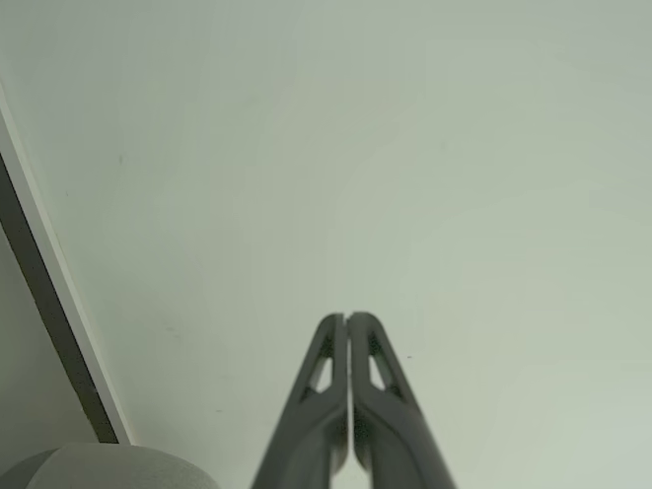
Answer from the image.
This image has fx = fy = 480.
**what is distance between the surface at <589, 275> and the surface at <181, 127>
a. 12.8 inches
b. 23.9 inches**
b. 23.9 inches

**Do you think the surface at <589, 275> or the surface at <303, 33> is closer to the camera?
a. the surface at <303, 33>
b. the surface at <589, 275>**
a. the surface at <303, 33>

**From where the camera sits, does the surface at <181, 127> lie nearer than the surface at <606, 365>?
a. Yes
b. No**
a. Yes

